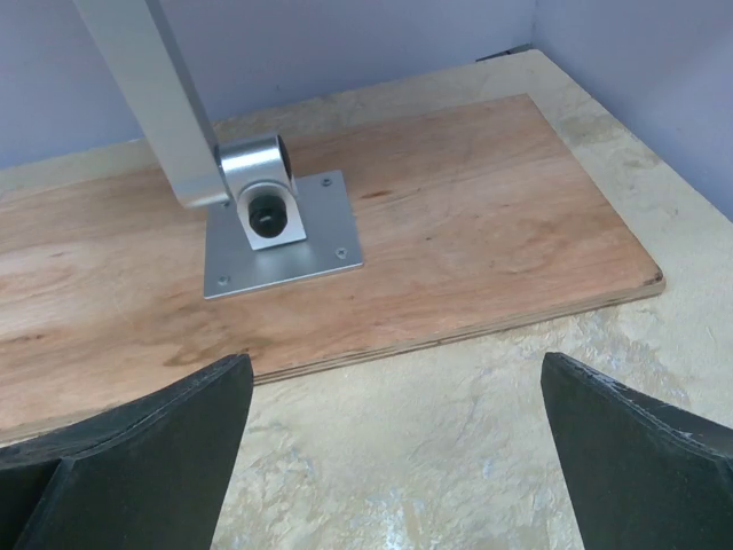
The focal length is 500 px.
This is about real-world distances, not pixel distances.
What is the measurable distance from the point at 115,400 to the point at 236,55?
0.33 meters

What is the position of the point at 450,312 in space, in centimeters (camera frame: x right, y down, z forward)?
(4.9, 2.1, 28.3)

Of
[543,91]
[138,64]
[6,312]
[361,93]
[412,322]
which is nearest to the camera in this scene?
[138,64]

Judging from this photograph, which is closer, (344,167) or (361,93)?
(344,167)

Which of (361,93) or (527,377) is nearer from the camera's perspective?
(527,377)

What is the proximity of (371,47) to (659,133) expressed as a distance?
27.0cm

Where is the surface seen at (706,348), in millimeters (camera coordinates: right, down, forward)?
(185, 40, 256)

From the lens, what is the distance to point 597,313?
0.918ft

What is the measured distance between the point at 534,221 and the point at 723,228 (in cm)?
12.5

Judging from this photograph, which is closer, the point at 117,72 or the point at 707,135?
the point at 117,72

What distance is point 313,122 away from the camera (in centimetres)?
45.5

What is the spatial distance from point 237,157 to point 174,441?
214 mm

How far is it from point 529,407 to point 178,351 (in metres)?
0.20

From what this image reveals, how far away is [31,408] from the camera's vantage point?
0.28 m

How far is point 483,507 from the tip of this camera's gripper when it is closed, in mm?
115

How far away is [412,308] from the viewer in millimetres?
288

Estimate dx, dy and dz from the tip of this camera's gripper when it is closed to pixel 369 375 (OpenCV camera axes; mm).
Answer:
(-7, 27, 126)

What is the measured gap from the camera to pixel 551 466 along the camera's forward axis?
22.8 cm

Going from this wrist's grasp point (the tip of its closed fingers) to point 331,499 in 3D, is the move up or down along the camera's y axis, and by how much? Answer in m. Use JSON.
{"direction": "down", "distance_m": 0.077}

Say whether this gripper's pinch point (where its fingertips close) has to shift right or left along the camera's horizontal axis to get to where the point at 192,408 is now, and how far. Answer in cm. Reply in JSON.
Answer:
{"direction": "left", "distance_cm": 4.5}

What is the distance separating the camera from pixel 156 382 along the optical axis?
277 mm

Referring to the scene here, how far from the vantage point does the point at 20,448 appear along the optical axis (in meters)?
0.08

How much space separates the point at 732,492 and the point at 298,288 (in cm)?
26.5

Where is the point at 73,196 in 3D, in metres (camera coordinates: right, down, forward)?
(-0.229, -0.061, 0.405)

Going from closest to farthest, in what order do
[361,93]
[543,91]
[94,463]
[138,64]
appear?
[94,463]
[138,64]
[543,91]
[361,93]

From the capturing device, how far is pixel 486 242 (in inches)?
12.41

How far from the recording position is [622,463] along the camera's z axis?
90mm
